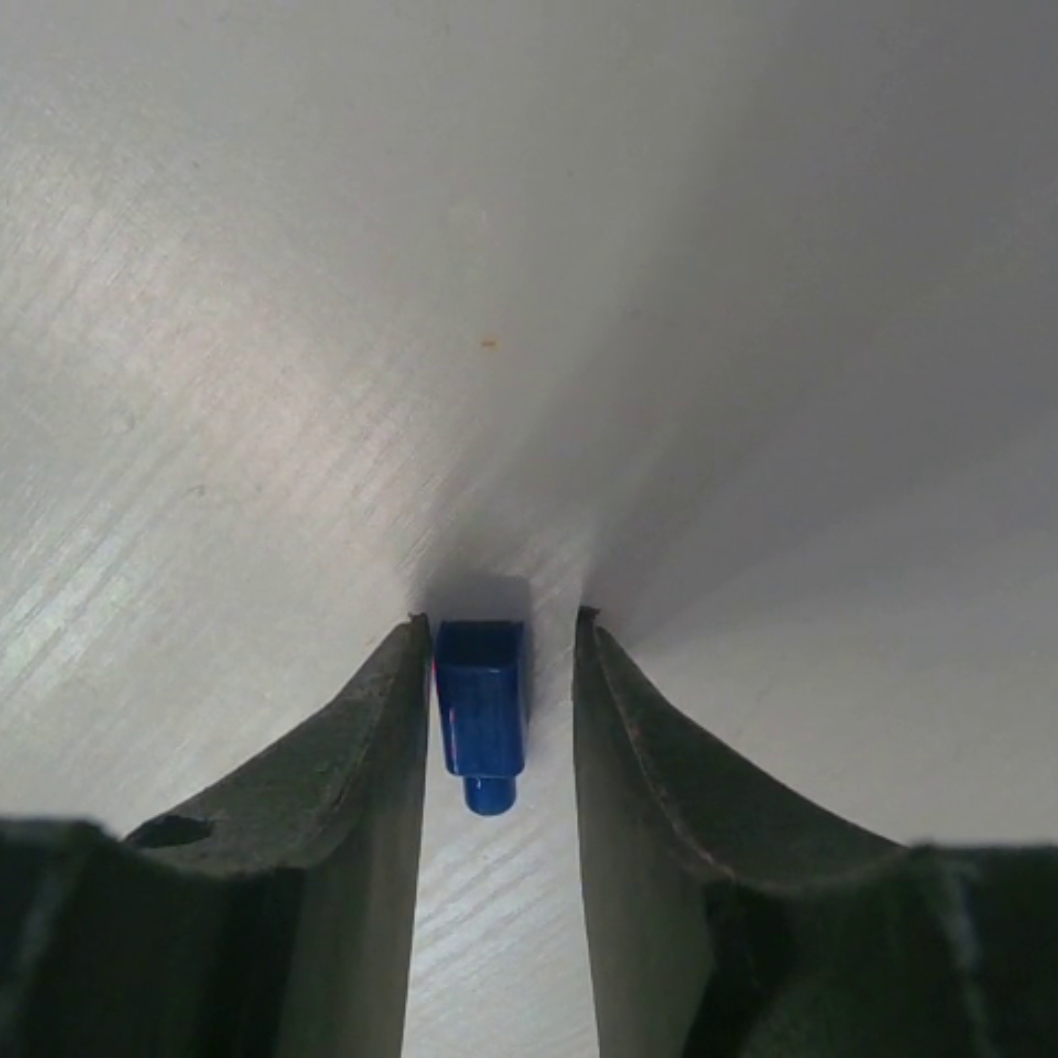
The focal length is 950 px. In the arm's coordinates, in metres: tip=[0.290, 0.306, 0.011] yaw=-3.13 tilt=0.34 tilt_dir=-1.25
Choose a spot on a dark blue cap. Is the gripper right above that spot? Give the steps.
Dark blue cap: at (479, 644)
Going straight down, the gripper lands at: (500, 637)
Gap right in the image ≈ -0.003 m
Gap up in the image ≈ 0.000 m
Image right, in the arm's axes = (cos(yaw), sin(yaw)) = (cos(-3.13), sin(-3.13)) = (-1.000, -0.012)
Image up, in the arm's axes = (-sin(yaw), cos(yaw)) = (0.012, -1.000)
Move = gap right × image right + gap up × image up = -0.003 × (-1.000, -0.012) + 0.000 × (0.012, -1.000) = (0.003, 0.000) m
Goal = tip + move = (0.290, 0.306) + (0.003, 0.000) = (0.293, 0.306) m
Distance to move = √(0.003² + 0.000²) = 0.003 m
Lined up (within 0.02 m)? 0.003 < 0.02, so yes
